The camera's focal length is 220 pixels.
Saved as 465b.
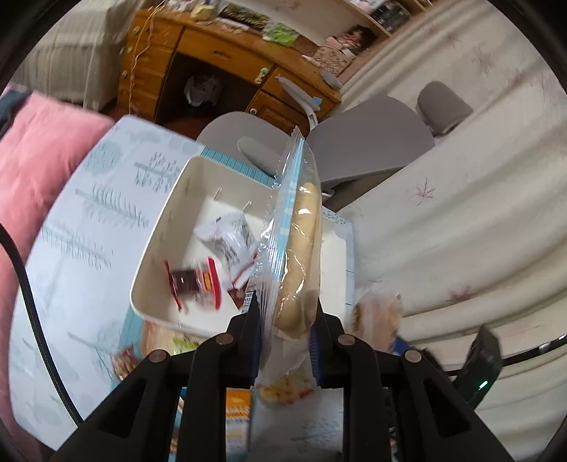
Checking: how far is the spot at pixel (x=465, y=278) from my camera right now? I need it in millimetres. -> around 283 millimeters
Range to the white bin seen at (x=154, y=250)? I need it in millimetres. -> around 249 millimeters
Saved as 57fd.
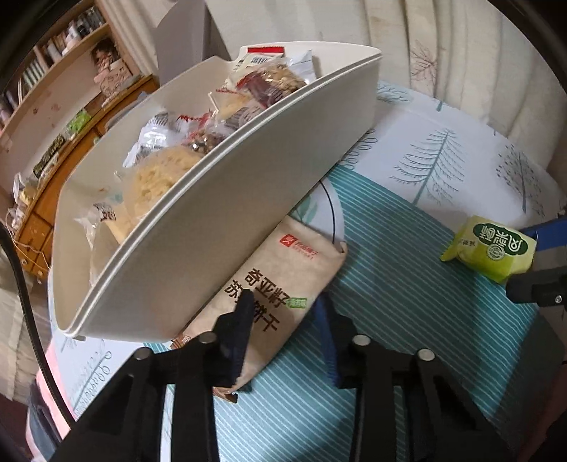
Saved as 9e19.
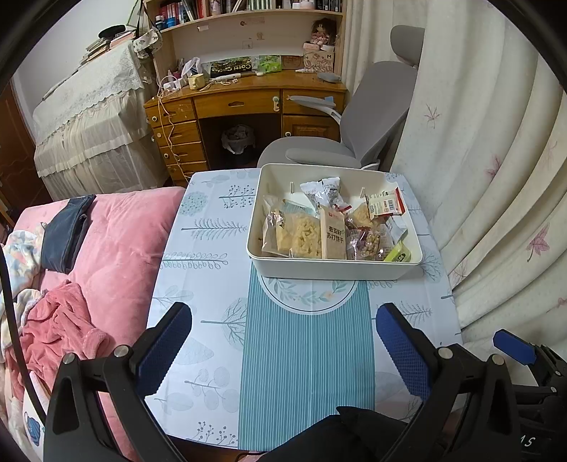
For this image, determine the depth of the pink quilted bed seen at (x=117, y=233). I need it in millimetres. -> around 666 millimeters
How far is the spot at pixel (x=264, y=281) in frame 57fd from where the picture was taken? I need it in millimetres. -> around 136 millimeters
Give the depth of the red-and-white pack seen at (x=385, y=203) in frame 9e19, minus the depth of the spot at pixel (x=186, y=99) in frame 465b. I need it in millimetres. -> -755 millimeters
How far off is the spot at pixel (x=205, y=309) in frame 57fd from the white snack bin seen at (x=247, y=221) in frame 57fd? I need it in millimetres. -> around 66 millimeters
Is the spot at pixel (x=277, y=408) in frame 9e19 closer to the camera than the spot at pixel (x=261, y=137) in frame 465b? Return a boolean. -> true
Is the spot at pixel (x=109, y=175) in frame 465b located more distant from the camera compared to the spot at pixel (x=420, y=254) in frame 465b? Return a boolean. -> false
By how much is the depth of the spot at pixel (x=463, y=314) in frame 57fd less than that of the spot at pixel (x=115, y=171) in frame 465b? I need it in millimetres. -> 208 millimeters
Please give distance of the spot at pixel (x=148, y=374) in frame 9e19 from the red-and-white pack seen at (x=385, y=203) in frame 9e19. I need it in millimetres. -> around 506 millimeters
